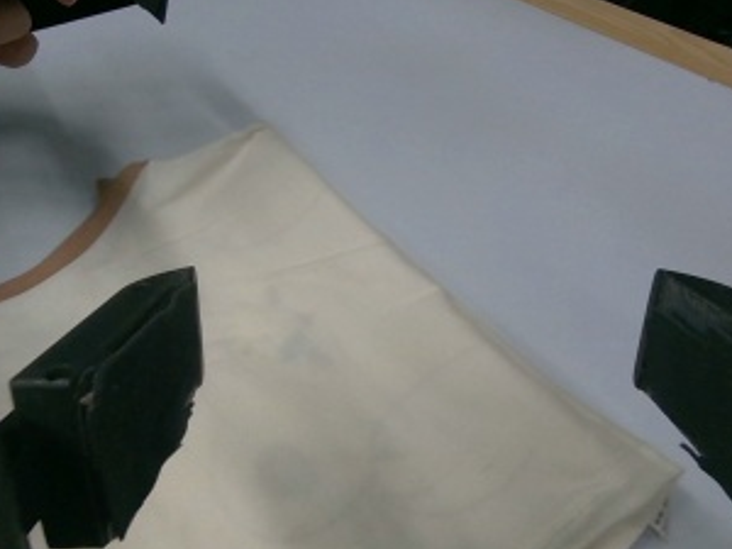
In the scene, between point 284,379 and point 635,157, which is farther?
point 635,157

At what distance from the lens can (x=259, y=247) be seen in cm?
26.7

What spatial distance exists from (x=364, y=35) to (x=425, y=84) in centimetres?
9.1

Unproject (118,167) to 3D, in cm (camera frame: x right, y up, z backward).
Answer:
(-15.1, 6.6, -32.1)

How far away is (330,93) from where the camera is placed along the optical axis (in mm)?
364

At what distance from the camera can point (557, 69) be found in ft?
1.222

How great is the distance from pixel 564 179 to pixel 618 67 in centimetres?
13.8

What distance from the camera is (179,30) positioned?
0.443 m

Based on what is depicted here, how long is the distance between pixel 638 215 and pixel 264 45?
30.5 cm

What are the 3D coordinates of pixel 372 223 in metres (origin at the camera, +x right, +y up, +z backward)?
(0.003, 0.027, -0.276)

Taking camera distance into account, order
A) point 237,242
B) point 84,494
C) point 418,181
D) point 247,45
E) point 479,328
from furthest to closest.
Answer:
point 247,45 > point 418,181 > point 237,242 > point 479,328 > point 84,494

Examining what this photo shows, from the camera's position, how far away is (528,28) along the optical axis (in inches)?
16.42

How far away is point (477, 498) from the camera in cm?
18.4

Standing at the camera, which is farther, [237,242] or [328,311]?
[237,242]

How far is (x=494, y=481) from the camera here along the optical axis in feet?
0.616

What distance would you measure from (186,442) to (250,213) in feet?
0.420

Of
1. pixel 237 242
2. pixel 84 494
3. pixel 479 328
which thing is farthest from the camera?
pixel 237 242

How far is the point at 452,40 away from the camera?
16.08 inches

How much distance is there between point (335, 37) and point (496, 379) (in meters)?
0.320

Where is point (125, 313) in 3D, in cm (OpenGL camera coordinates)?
(-3.5, -0.6, -7.6)

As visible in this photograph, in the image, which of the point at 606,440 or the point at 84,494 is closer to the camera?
the point at 84,494

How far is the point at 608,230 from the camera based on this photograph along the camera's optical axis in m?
0.266

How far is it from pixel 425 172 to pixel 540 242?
79 millimetres
